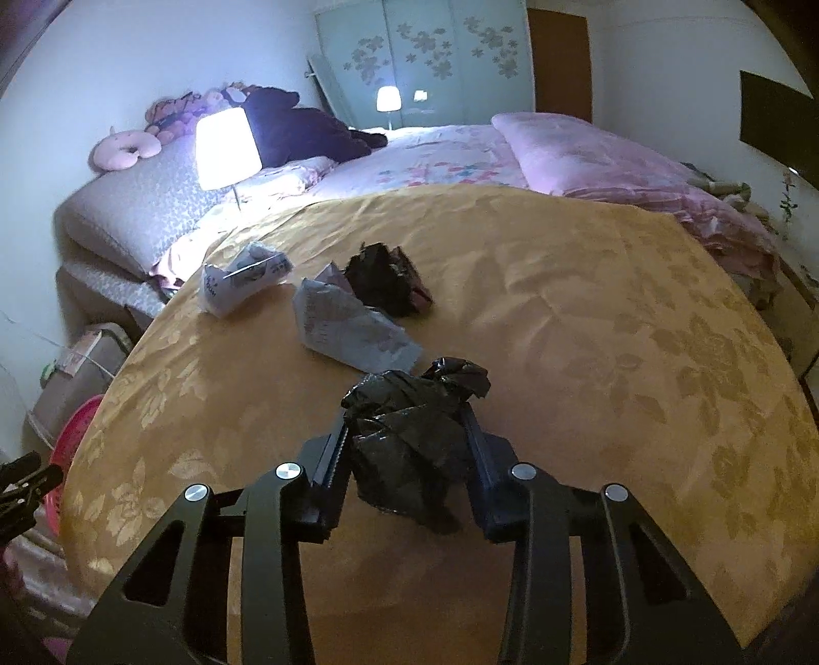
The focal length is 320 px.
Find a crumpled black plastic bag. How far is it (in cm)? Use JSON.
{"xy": [410, 450], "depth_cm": 8.9}
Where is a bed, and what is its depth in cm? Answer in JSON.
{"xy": [435, 159], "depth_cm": 104.1}
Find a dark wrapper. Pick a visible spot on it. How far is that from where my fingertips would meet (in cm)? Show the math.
Where the fingertips would meet: pixel (409, 424), depth ≈ 12.9 cm
Dark wrapper: pixel (384, 282), depth ≈ 18.6 cm
Ahead = object depth − fingertip depth = 18.6 − 12.9 = 5.7 cm
Right of the fingertips ≈ -1.4 cm
Down from the fingertips ≈ -6.9 cm
Total distance = √(ahead² + right² + down²) = √(5.7² + (-1.4)² + (-6.9)²) = 9.1 cm
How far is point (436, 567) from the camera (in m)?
0.096
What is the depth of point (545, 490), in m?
0.065
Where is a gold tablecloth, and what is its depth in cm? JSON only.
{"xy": [563, 333], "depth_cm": 17.4}
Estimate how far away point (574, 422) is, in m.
0.133
